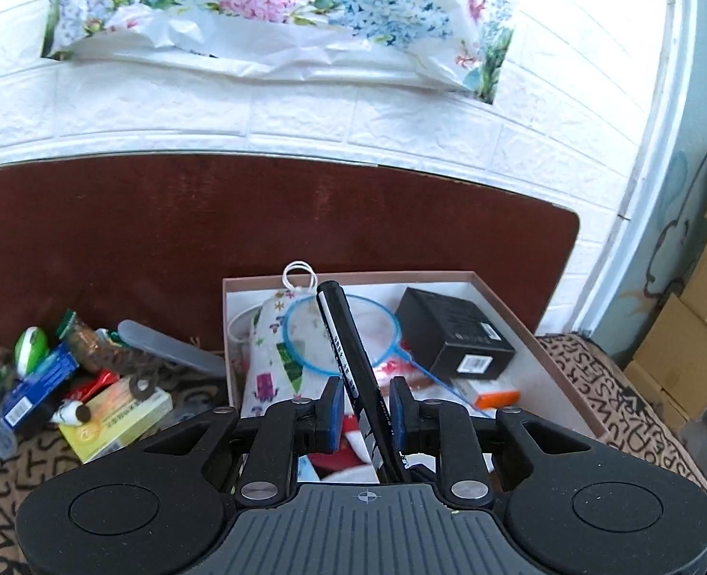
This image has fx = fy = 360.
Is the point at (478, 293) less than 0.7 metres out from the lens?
yes
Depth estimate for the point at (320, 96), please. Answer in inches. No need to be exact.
12 inches
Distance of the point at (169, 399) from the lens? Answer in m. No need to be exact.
0.31 metres
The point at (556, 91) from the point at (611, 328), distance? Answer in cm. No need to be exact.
71 centimetres
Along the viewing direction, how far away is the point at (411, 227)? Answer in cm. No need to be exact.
39 centimetres
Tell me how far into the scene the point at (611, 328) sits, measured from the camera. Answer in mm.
793 millimetres
